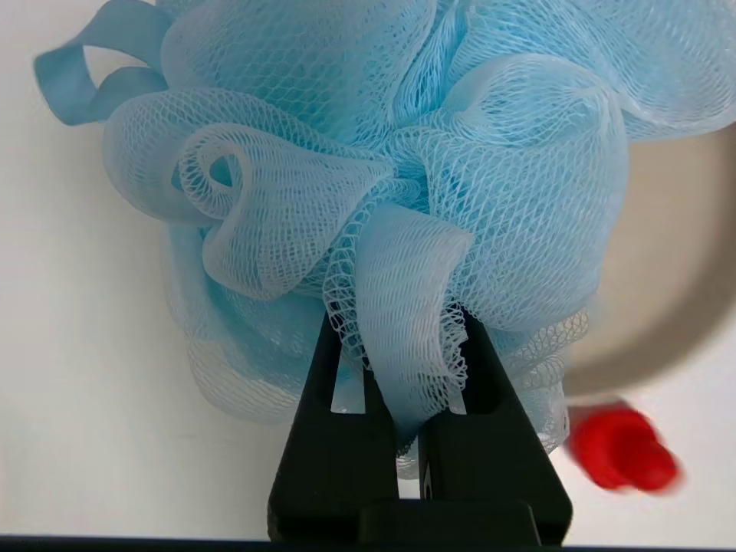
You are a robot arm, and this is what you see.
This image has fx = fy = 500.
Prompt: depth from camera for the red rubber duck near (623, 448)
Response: ~26.5 centimeters

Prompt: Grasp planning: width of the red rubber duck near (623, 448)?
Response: ~4.5 centimeters

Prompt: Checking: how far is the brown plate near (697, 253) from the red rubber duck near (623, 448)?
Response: ~12.3 centimeters

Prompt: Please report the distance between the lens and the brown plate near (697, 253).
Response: ~29.0 centimeters

